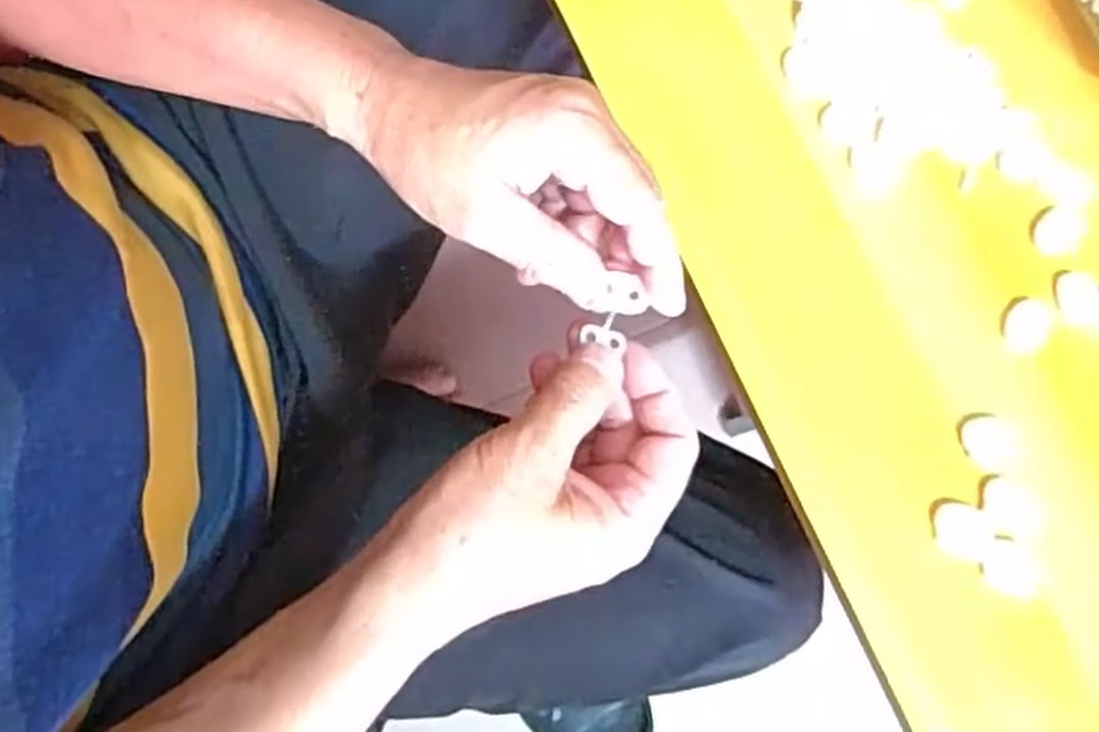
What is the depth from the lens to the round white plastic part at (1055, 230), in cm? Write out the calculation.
Edge pixels: (1029, 230), (1088, 230)
Actual span parallel to the image plane ≈ 2.6 cm
Span in the image = 1088 - 1029 = 59 px
Focal length ≈ 890 px
Distance = focal length × actual span / span in the image = 890 × 2.6 / 59 = 39.2 cm
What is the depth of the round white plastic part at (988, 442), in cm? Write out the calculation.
Edge pixels: (958, 441), (1016, 441)
Actual span parallel to the image plane ≈ 2.4 cm
Span in the image = 1016 - 958 = 58 px
Distance = focal length × actual span / span in the image = 890 × 2.4 / 58 = 36.8 cm
